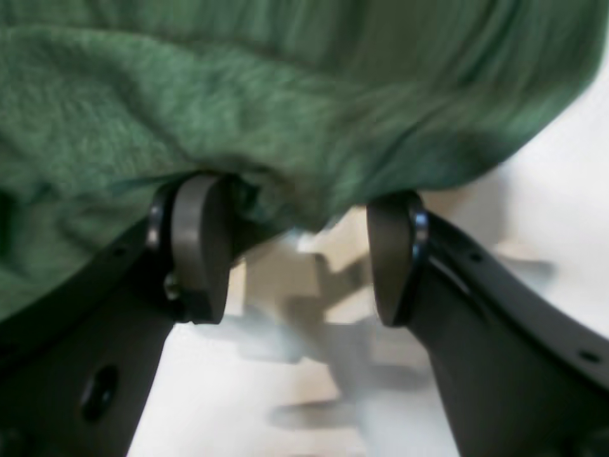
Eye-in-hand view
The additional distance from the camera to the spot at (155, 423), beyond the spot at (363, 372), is 2.7 cm.
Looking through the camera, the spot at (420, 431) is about 16.7 cm away.
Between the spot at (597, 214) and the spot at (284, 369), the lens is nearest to the spot at (597, 214).
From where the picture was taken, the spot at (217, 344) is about 16.8 cm away.
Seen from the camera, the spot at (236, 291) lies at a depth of 15.8 cm.
